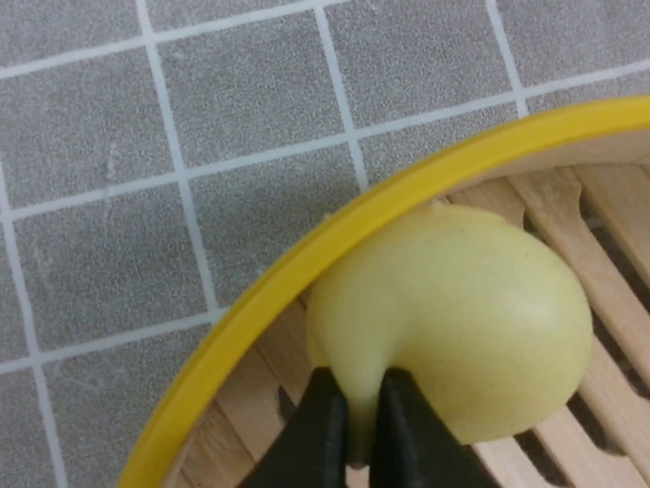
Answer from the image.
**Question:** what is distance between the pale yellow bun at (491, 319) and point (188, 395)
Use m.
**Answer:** 0.052 m

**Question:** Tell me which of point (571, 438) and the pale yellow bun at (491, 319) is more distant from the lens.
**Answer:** Point (571, 438) lies farther out.

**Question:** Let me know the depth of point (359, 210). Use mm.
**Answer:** Estimated at 105 mm.

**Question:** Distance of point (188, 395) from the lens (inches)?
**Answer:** Estimated at 4.0 in.

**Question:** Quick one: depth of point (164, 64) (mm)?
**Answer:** Roughly 171 mm from the viewpoint.

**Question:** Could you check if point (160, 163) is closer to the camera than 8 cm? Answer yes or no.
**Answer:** no

